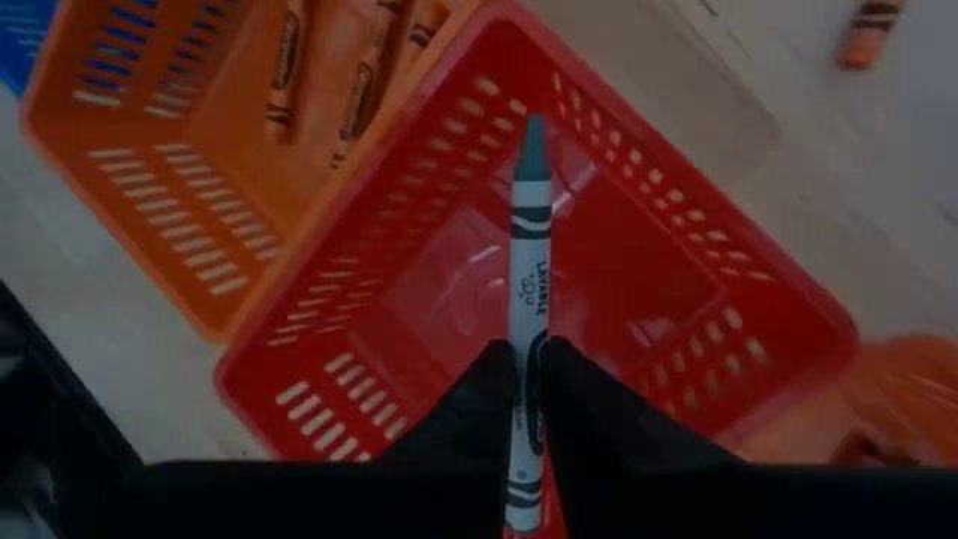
<question>With the camera at the origin and axes x right, y down, z forward, what are the coordinates of the silvery grey crayon in inches?</question>
<answer>0.3, -0.1, 3.8</answer>
